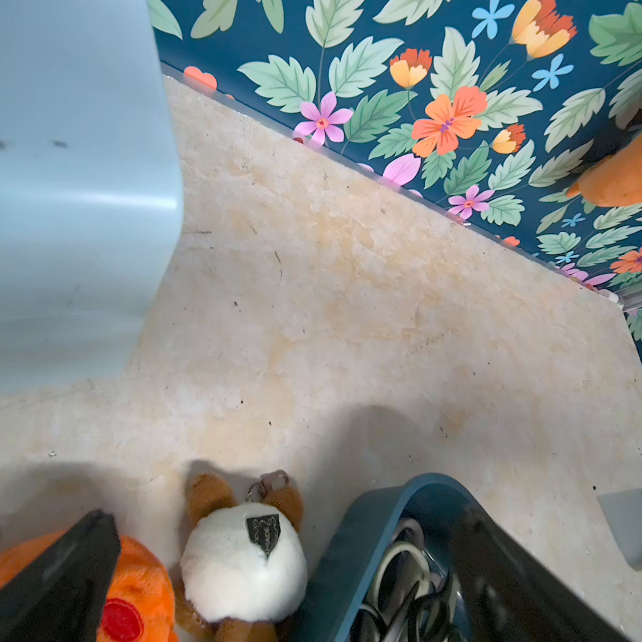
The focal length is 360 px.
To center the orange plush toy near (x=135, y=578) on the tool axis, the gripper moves 0.037 m to the left and 0.000 m down.
